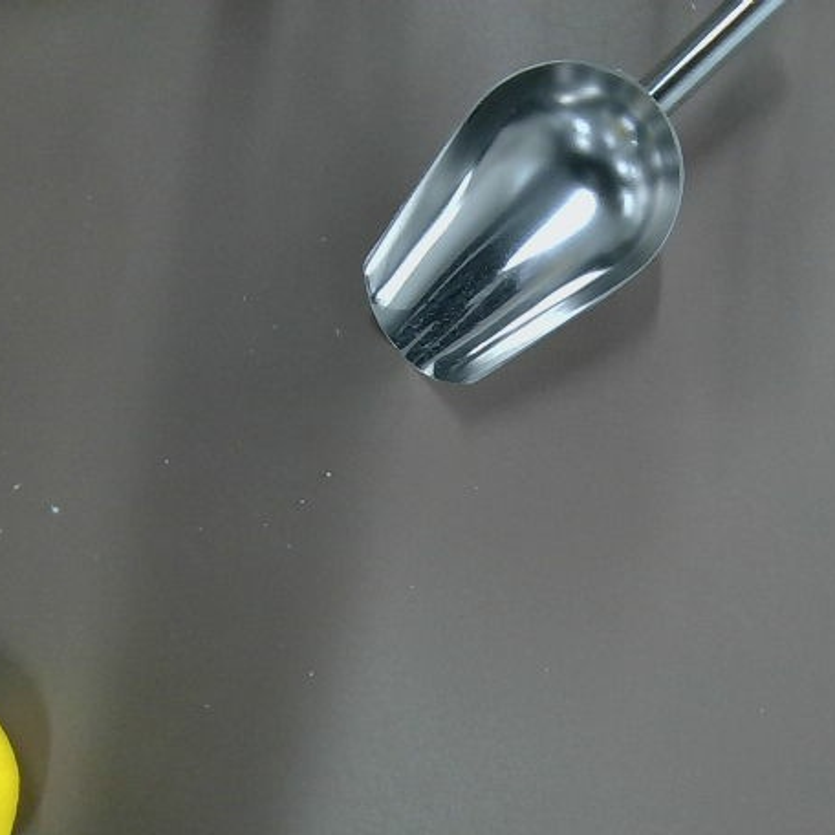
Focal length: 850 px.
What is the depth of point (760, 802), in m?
0.372
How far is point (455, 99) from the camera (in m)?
0.386
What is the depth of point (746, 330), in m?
0.385
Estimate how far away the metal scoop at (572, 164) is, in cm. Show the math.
True size ≈ 9.3 cm
Edge pixels: (484, 98), (667, 236)
Size in pixels = sqrt((667 - 484)^2 + (236 - 98)^2) = 229 px
Distance from the camera = focal length * true size / size in pixels = 850 * 9.3 / 229 = 34.5 cm
